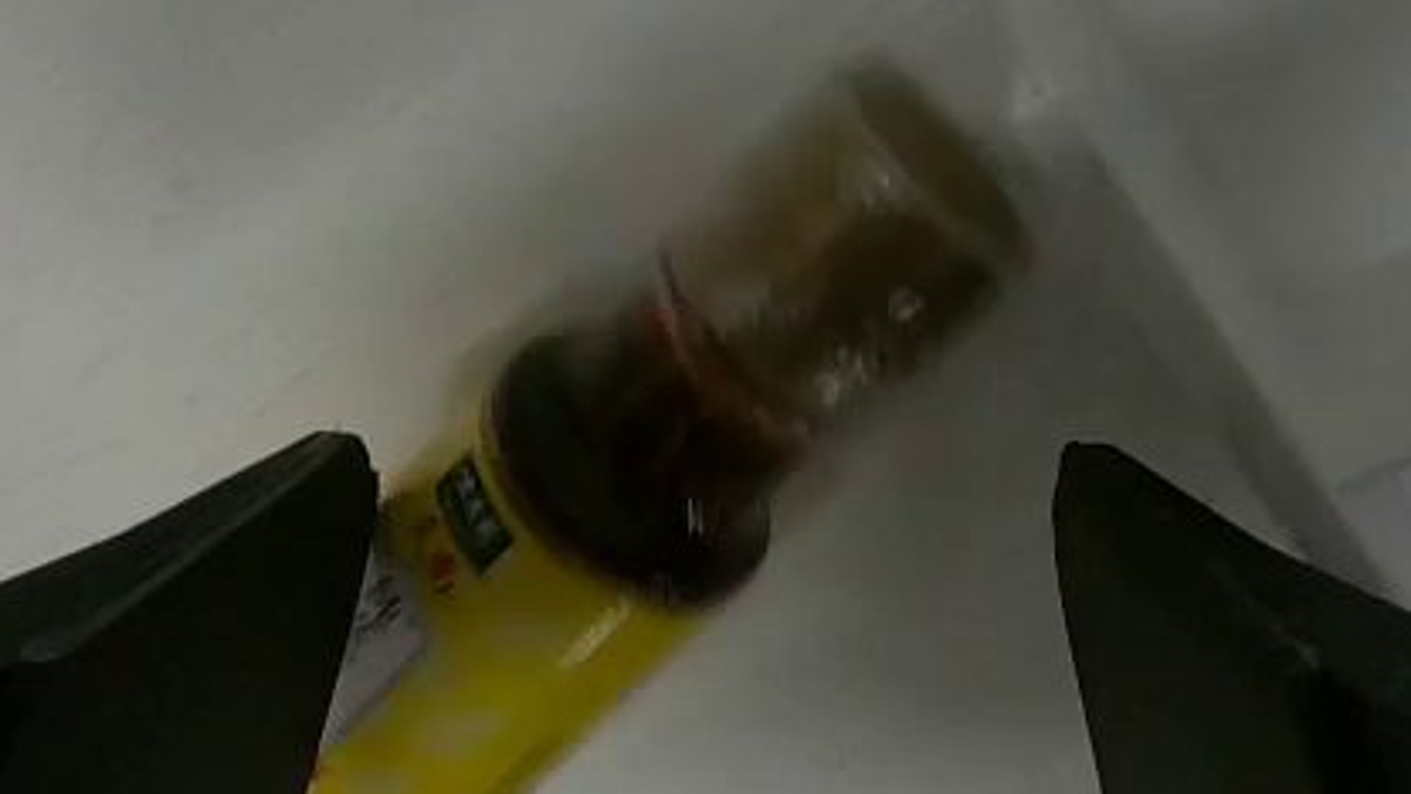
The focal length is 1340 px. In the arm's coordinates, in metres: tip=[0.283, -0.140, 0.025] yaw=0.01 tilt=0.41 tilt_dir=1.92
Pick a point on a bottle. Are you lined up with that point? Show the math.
Bottle: at (581, 520)
Going straight down, the gripper lands at: (706, 471)
Error right in the image ≈ -0.009 m
Error up in the image ≈ 0.004 m
Image right, in the arm's axes = (cos(yaw), sin(yaw)) = (cos(0.01), sin(0.01)) = (1.000, 0.010)
Image up, in the arm's axes = (-sin(yaw), cos(yaw)) = (-0.010, 1.000)
Move = error right * image right + error up * image up = -0.009 * (1.000, 0.010) + 0.004 * (-0.010, 1.000) = (-0.009, 0.004) m
Target = tip + move = (0.283, -0.140) + (-0.009, 0.004) = (0.274, -0.136) m
Length of the move = sqrt((-0.009)^2 + 0.004^2) = 0.010 m
Lined up (within 0.02 m)? 0.010 < 0.02, so yes
